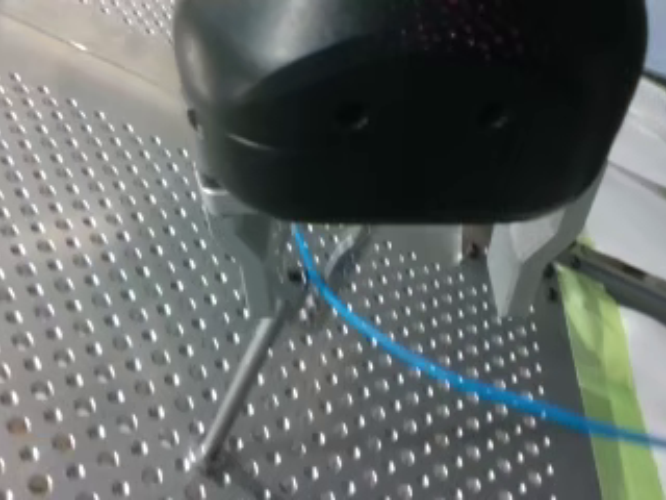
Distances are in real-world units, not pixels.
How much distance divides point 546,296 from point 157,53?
373mm

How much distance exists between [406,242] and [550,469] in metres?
0.187

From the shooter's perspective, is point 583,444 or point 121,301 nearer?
point 121,301

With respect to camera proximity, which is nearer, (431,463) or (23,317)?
(23,317)

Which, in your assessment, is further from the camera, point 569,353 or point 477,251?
point 477,251

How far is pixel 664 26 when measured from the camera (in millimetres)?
1208

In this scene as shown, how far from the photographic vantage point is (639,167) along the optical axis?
2.547ft

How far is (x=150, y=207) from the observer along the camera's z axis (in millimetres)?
398

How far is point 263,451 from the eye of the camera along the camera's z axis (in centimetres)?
30.7

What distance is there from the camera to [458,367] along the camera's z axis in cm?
40.2

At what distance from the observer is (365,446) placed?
332mm

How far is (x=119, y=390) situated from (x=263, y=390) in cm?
7.2

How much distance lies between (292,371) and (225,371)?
0.038 m

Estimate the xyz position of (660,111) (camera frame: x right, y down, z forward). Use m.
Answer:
(0.540, -0.228, 1.049)

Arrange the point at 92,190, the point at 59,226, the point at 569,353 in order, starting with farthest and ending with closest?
the point at 569,353 → the point at 92,190 → the point at 59,226

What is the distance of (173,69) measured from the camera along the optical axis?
1.706ft

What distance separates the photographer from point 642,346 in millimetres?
492

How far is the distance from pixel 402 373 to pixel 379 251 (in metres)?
0.107

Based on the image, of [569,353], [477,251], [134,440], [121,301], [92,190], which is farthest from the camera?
[477,251]

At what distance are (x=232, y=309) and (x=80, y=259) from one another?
8.7 cm

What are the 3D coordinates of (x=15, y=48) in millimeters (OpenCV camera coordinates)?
(-225, -142, 458)

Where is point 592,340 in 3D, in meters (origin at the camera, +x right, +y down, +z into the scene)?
(0.197, 0.069, 0.478)

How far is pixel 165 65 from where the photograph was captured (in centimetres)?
52.0
